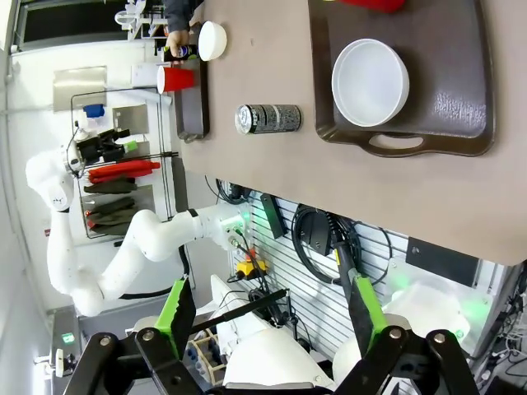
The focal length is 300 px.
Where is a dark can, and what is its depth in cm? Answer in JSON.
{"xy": [255, 118], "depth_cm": 47.6}
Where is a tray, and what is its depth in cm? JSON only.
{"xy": [438, 36], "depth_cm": 28.2}
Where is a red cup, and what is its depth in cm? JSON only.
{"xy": [173, 80], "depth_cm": 84.8}
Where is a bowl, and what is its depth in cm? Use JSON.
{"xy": [212, 36], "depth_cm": 66.1}
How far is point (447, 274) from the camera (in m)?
0.47
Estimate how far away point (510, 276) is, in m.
0.40
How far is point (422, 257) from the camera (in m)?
0.51
